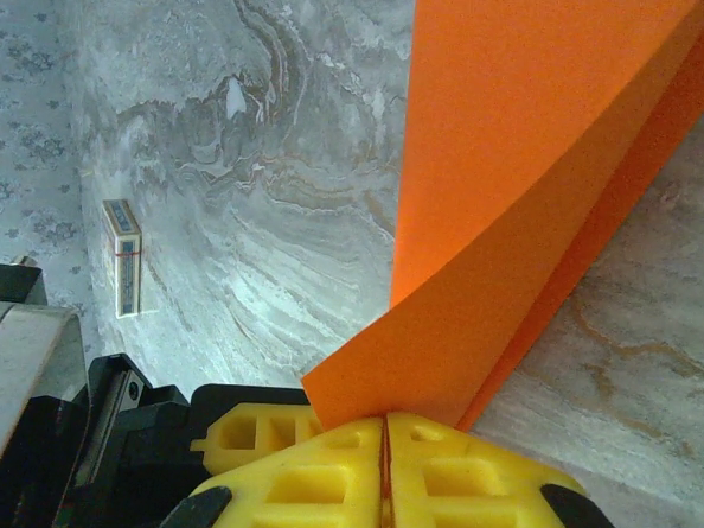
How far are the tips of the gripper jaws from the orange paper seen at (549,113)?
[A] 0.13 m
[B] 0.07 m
B
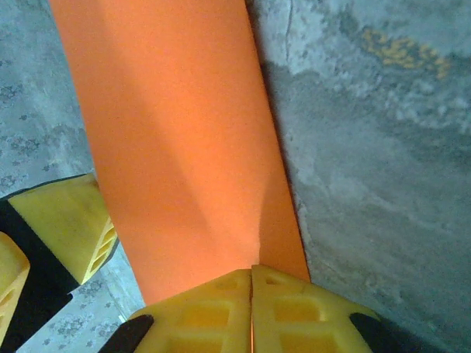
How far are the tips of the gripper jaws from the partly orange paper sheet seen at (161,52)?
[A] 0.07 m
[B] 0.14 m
A
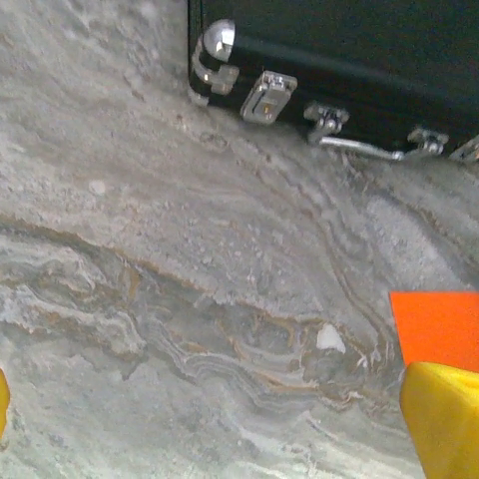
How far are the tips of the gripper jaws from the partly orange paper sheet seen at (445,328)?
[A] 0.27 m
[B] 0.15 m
A
